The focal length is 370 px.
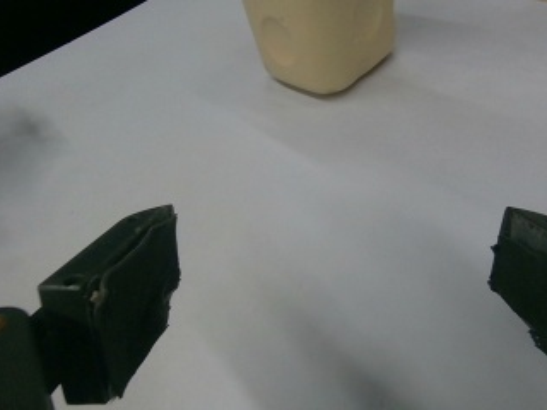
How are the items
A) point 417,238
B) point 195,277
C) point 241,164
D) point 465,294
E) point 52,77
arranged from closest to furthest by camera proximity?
point 465,294
point 417,238
point 195,277
point 241,164
point 52,77

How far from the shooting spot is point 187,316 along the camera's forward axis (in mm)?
181

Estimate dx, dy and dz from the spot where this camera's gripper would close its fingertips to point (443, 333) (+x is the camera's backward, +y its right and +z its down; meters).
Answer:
(-0.031, 0.051, 0.045)

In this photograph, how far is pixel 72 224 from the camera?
0.821ft

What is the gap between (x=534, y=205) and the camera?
16.5 cm

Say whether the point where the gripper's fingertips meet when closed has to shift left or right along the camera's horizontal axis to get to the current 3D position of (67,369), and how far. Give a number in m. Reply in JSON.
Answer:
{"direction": "left", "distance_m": 0.051}

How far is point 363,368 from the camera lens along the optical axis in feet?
0.470

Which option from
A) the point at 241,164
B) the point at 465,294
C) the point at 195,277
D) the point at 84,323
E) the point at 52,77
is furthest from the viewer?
the point at 52,77

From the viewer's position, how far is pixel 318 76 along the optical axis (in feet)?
0.800

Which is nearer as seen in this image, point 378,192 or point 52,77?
point 378,192

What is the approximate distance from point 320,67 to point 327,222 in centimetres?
10.8

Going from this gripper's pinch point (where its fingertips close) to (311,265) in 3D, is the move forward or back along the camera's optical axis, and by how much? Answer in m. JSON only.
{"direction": "forward", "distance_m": 0.068}

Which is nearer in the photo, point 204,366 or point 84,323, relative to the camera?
point 84,323

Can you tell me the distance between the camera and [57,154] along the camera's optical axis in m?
0.313

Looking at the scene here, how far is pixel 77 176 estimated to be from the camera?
0.285 metres

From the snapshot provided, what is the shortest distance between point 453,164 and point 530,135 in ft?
0.149

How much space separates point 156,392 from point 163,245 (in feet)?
0.355

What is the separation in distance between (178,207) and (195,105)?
0.110m

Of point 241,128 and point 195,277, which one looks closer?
point 195,277

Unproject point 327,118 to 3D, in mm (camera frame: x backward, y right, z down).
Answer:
(-248, 36, -58)

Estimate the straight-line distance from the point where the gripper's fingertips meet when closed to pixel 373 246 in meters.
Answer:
0.074

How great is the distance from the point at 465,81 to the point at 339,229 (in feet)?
0.458

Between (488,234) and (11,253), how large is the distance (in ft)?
0.918

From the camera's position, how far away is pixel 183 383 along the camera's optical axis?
0.161 meters

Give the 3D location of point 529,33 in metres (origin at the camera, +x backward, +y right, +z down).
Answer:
(-0.248, 0.180, -0.121)

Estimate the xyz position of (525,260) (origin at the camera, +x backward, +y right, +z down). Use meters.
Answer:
(-0.077, 0.055, 0.012)

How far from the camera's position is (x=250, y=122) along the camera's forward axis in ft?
0.884
